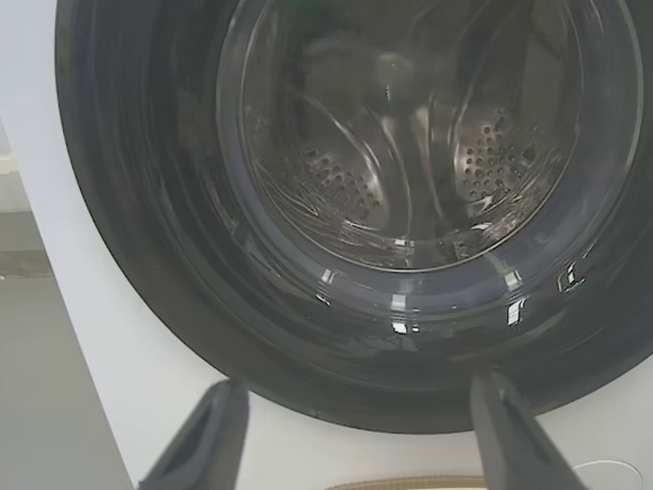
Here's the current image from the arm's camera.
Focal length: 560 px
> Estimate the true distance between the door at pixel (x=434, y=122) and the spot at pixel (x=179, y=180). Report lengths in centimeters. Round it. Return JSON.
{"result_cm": 20}
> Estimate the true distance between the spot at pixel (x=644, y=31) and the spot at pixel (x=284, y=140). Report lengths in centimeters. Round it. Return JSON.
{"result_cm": 26}
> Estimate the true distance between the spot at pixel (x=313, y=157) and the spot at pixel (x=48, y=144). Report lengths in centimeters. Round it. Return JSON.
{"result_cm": 19}
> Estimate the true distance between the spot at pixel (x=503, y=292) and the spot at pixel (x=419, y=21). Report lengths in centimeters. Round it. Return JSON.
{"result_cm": 22}
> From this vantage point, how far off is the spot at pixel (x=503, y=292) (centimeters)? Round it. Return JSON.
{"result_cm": 47}
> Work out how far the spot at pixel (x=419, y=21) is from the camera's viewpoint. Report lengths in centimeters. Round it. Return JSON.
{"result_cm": 41}
